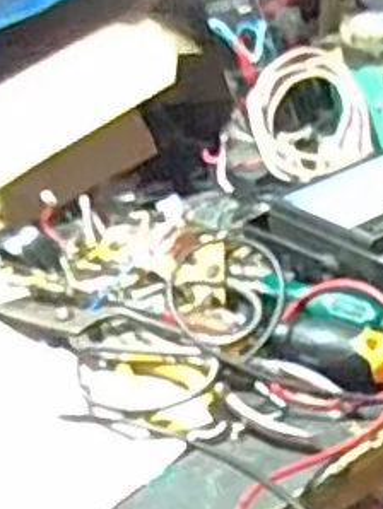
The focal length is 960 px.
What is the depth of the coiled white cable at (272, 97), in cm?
71.0
